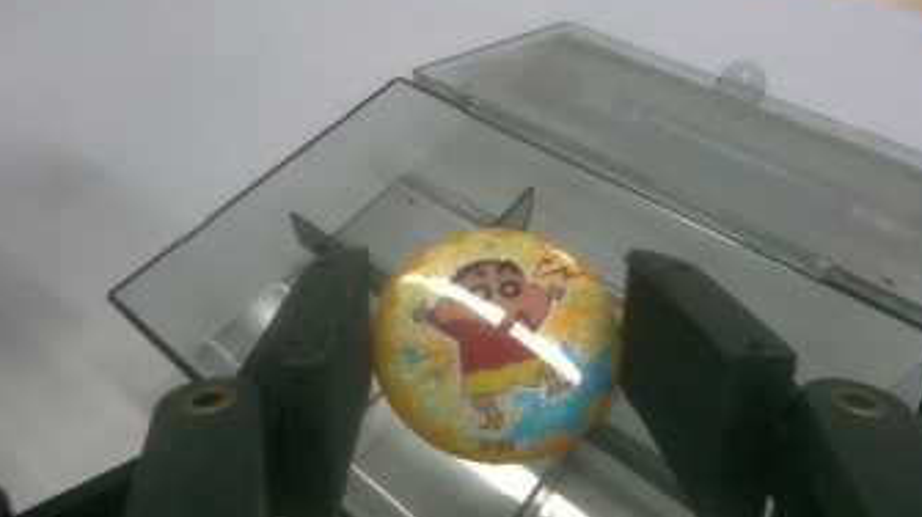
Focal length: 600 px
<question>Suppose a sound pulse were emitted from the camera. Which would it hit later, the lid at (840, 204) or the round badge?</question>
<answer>The lid.</answer>
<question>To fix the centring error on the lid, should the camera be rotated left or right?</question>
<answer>Right.</answer>
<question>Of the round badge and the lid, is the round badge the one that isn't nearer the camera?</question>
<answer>No.</answer>
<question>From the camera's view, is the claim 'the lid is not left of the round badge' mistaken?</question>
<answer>No.</answer>
